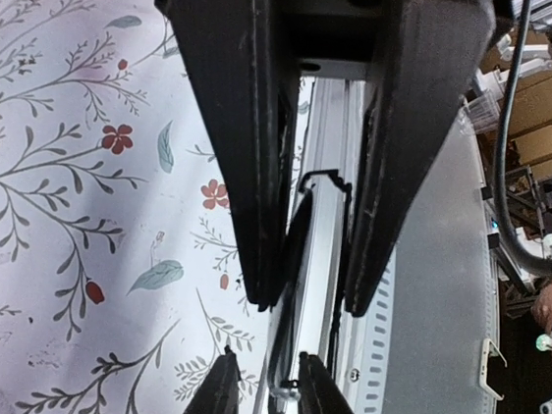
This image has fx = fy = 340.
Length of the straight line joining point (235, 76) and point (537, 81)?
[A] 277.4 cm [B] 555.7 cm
B

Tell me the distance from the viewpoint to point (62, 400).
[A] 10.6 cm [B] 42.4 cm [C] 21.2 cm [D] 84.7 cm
A

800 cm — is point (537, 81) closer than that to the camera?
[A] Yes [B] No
A

